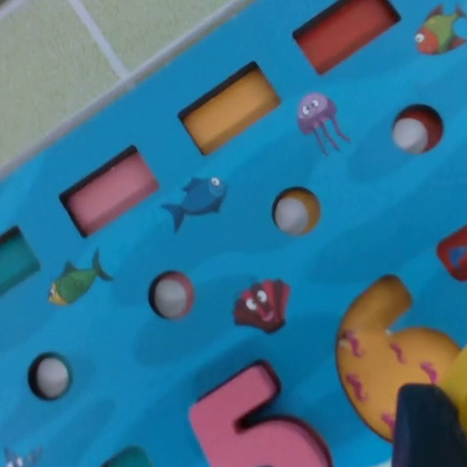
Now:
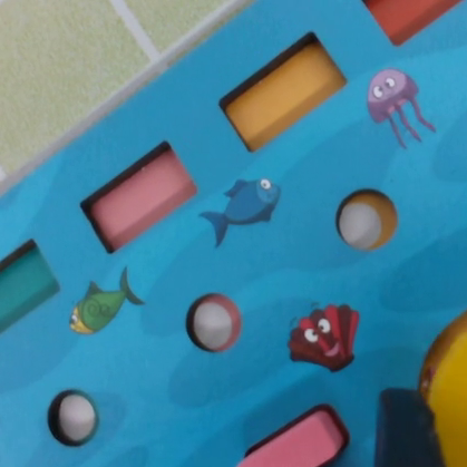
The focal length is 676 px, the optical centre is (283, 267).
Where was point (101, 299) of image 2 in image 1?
[76, 276]
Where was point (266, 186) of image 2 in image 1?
[216, 183]
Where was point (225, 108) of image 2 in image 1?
[183, 119]
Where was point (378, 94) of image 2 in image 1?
[306, 112]
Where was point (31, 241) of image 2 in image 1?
[16, 227]
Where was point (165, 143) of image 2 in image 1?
[132, 146]
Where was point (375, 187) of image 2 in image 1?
[303, 185]
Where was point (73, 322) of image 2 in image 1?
[50, 295]
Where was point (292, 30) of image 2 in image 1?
[239, 59]
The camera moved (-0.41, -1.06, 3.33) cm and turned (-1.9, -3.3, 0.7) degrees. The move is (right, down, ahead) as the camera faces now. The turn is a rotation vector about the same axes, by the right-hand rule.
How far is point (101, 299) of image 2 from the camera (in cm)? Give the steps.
In image 1: (76, 276)
Lens distortion: small
With the camera's turn undone = (76, 276) rotated by (1.9, 3.3, -0.7) degrees = (118, 256)
Shift in y = 256 - 299 = -43 px
Pixels from centre = 256 - 267 = -11 px
Depth = (focal length * move down - pixels from centre * move ahead) / shift = (676 * (-1.06) - (-11) * 3.33) / (-43) = (-716.56 - (-36.63)) / (-43) = -679.93 / (-43) = 15.8 cm
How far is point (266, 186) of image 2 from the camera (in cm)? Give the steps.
In image 1: (216, 183)
Lens distortion: small
With the camera's turn undone = (216, 183) rotated by (1.9, 3.3, -0.7) degrees = (254, 161)
Shift in y = 161 - 186 = -25 px
Pixels from centre = 161 - 267 = -106 px
Depth = (focal length * move down - pixels from centre * move ahead) / shift = (676 * (-1.06) - (-106) * 3.33) / (-25) = (-716.56 - (-352.98)) / (-25) = -363.58 / (-25) = 14.5 cm
